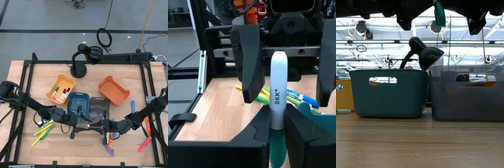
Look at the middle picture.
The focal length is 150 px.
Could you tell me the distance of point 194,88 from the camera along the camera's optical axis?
7.205 ft

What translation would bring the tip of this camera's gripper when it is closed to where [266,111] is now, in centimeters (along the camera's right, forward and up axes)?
(-0.8, -1.7, 0.2)

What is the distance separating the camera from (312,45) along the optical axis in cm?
14.3

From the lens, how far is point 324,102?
0.266 feet

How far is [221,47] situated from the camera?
0.565 feet

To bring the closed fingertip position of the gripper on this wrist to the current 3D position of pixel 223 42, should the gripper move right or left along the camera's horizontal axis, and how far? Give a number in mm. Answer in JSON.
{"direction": "left", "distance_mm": 49}

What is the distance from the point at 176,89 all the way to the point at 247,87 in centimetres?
238.6

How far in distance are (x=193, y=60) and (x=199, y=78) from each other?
2.944 meters

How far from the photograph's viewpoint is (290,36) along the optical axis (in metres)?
0.147

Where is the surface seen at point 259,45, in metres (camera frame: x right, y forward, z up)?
(0.007, 0.128, 0.032)

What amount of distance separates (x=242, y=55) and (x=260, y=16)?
226.1 centimetres

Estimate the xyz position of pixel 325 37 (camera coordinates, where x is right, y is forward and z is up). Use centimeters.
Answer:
(5.7, 11.2, 3.6)

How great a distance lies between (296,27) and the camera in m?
0.143

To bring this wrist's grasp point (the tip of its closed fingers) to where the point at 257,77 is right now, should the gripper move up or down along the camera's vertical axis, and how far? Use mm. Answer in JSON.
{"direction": "up", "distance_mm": 24}

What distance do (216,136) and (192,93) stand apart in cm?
192.7

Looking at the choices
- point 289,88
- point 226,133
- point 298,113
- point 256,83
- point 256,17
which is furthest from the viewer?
point 256,17

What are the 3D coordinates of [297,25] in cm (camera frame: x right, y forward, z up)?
(4.4, 14.3, 5.7)

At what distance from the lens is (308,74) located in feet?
1.781

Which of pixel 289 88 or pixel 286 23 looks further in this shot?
pixel 289 88

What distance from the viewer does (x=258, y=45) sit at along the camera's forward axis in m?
0.124

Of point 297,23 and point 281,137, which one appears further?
point 297,23

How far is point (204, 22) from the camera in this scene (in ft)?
1.592

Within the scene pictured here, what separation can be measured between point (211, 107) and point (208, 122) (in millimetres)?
59

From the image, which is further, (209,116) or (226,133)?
(209,116)

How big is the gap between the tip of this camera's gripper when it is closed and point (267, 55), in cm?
6.4

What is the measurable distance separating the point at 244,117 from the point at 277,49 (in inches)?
10.03

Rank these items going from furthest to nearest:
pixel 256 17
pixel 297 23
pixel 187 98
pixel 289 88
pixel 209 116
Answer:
pixel 256 17 > pixel 187 98 > pixel 289 88 > pixel 209 116 > pixel 297 23
